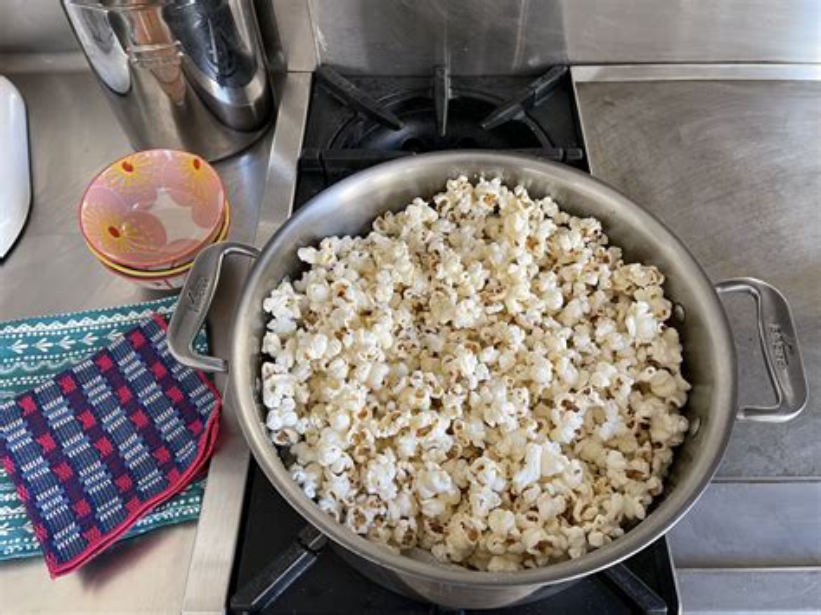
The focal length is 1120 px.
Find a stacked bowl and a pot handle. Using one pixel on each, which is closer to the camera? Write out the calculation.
Stacked bowl: at (155, 215), depth ≈ 96.1 cm
Pot handle: at (773, 350), depth ≈ 79.0 cm
Comparison: 79.0 < 96.1
Closer to the camera: pot handle
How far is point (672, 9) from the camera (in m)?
1.031
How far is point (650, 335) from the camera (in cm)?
83.6
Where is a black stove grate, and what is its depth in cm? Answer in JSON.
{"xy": [433, 122], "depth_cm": 103.2}
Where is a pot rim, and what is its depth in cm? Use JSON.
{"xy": [458, 574], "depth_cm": 69.9}
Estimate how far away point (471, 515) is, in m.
0.773
